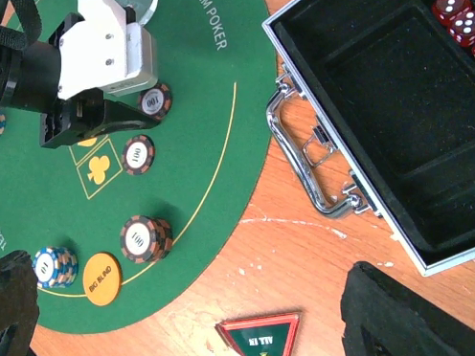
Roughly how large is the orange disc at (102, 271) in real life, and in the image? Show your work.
True size ≈ 4.9 cm
Opposite edges: (102, 253), (102, 305)
Size in pixels = 305 - 253 = 52 px
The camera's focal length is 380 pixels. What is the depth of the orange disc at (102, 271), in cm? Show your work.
Depth = focal length * true size / size in pixels = 380 * 4.9 / 52 = 35.8 cm
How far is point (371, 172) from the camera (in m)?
0.23
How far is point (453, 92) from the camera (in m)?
0.24
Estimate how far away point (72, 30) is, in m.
0.28
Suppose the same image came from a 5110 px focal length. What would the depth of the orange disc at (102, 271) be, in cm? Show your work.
Depth = focal length * true size / size in pixels = 5110 * 4.9 / 52 = 481.5 cm
